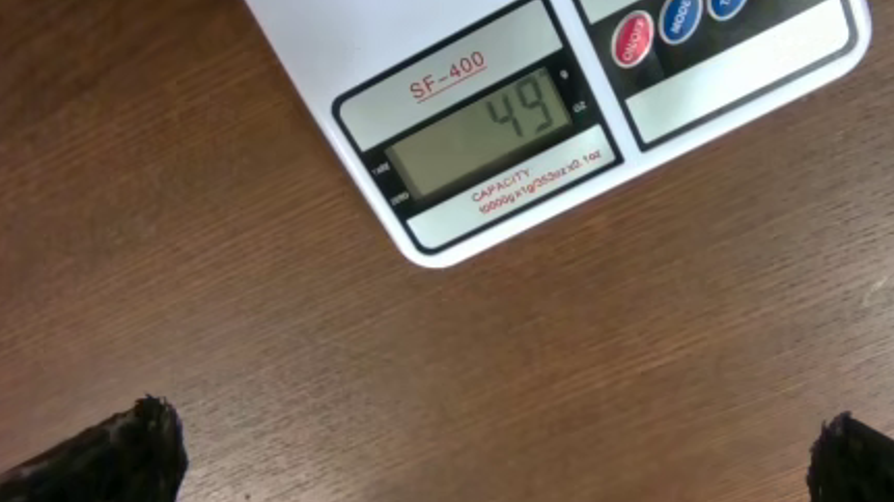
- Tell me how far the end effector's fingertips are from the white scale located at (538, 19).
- 0.125 m
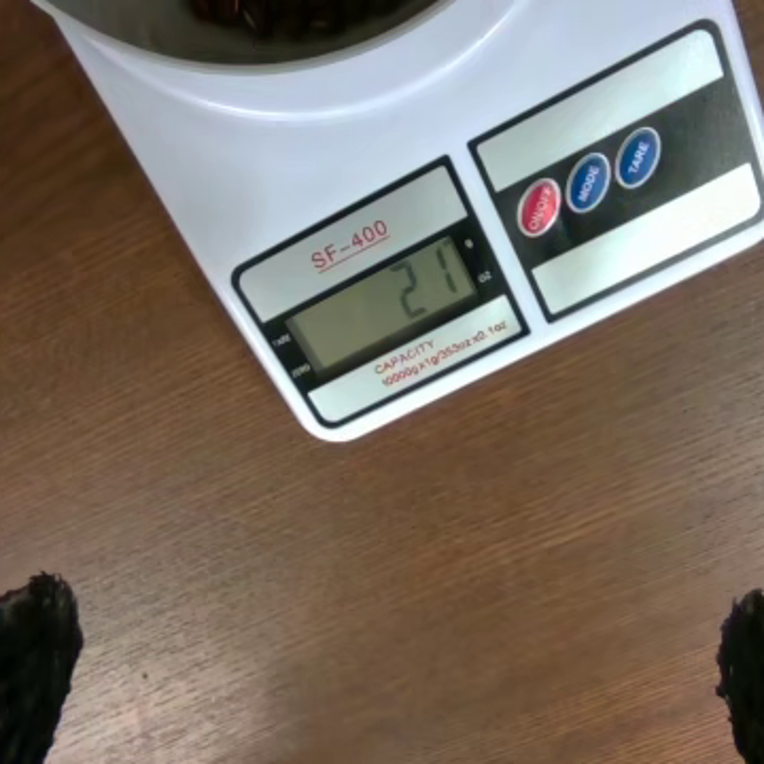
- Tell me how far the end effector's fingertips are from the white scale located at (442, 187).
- 0.124 m
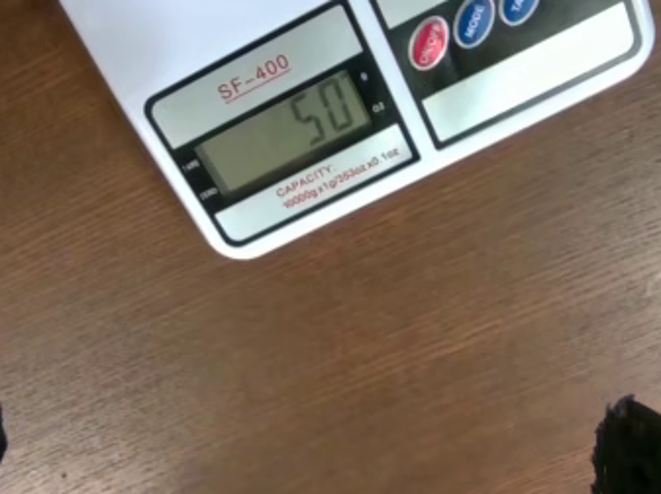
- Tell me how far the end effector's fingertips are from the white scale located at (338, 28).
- 0.124 m
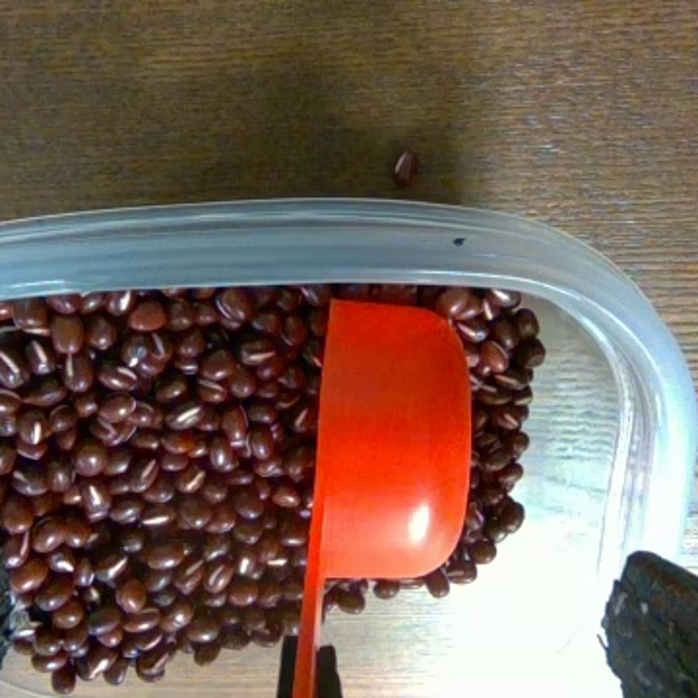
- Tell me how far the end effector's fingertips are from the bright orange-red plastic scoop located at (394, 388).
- 0.036 m
